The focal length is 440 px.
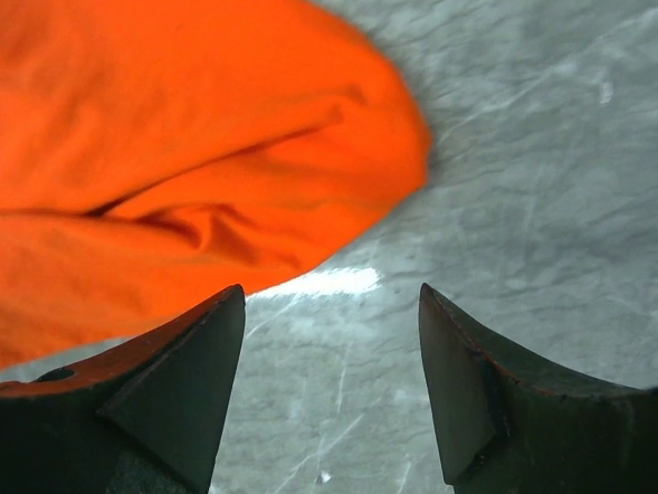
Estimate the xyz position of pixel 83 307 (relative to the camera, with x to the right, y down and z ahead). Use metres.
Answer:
(-0.141, 0.035, 0.255)

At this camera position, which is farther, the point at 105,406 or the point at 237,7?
the point at 237,7

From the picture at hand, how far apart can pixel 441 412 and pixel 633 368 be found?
15.8 cm

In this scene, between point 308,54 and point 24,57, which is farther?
point 24,57

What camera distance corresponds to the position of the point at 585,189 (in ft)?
0.649

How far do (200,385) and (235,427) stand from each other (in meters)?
0.203

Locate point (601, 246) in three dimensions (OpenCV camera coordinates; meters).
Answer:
(0.129, 0.000, 0.201)

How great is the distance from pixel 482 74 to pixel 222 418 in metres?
0.179

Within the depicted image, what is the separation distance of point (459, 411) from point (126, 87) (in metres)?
0.216

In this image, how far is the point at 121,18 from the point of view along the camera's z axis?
222mm

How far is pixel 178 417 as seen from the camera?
9.3cm

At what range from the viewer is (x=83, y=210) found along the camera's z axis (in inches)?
8.83

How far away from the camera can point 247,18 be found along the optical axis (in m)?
0.209

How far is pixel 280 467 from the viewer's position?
28.6cm

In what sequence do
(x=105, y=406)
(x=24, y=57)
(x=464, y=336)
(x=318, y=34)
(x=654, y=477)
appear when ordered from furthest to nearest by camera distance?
(x=24, y=57), (x=318, y=34), (x=464, y=336), (x=105, y=406), (x=654, y=477)

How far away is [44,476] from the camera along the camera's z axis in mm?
58

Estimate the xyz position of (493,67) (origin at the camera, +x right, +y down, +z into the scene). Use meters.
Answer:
(0.075, -0.082, 0.197)

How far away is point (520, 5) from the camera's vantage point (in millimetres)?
189

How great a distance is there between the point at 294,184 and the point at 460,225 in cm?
8.5

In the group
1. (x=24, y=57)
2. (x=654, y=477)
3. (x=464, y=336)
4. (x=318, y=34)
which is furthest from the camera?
(x=24, y=57)

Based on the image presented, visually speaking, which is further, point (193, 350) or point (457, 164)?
point (457, 164)

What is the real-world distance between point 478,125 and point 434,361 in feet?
0.427

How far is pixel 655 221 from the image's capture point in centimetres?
19.3
